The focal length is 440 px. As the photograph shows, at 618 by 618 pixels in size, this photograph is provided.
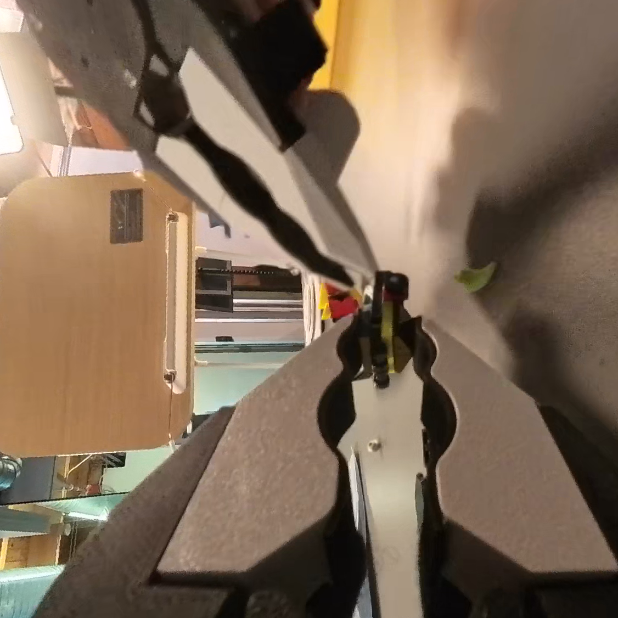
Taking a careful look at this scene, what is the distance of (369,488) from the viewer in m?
0.285

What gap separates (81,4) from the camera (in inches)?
6.96

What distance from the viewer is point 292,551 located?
6.4cm

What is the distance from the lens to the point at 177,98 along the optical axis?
0.682 feet

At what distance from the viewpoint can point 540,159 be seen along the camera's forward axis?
0.112 metres

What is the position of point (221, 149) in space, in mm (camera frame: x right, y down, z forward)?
(-32, -63, 206)

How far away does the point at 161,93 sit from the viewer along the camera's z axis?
7.91 inches

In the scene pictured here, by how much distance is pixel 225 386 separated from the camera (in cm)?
482.8

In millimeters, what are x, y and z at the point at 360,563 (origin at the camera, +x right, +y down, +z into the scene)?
(36, 171, 271)

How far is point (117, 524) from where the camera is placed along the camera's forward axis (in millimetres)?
73

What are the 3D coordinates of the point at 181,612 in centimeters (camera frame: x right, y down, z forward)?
(-1.6, 4.1, 5.8)

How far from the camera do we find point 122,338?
22.19 inches
